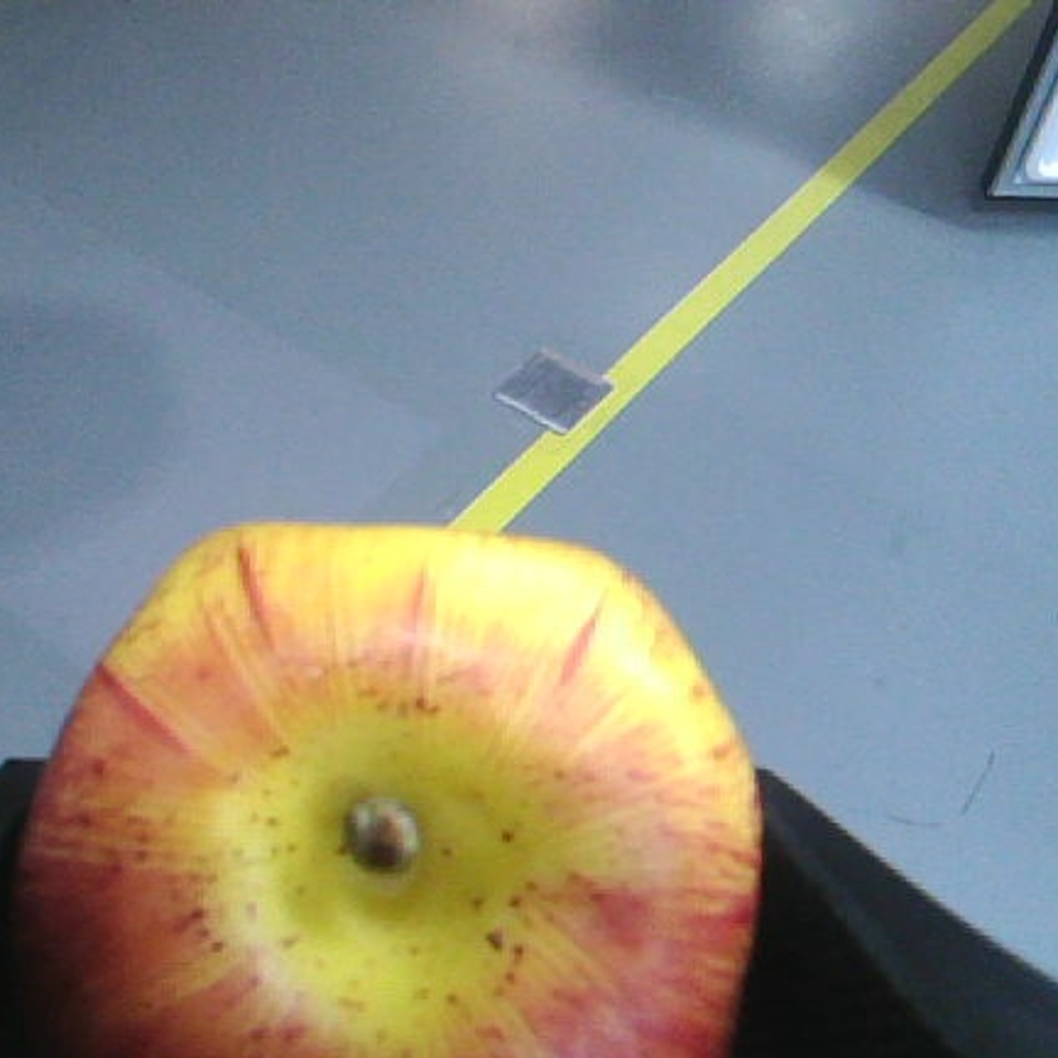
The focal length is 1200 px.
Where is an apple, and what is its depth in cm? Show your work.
Location: (383, 895)
Edges: (20, 849), (757, 849)
Size in pixels = 757 - 20 = 737 px
True size ≈ 6.5 cm
Depth = focal length · true size / size in pixels = 1200 · 6.5 / 737 = 10.6 cm
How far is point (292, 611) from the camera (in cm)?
11.0
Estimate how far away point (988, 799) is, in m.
1.229
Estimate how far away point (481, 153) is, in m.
1.952
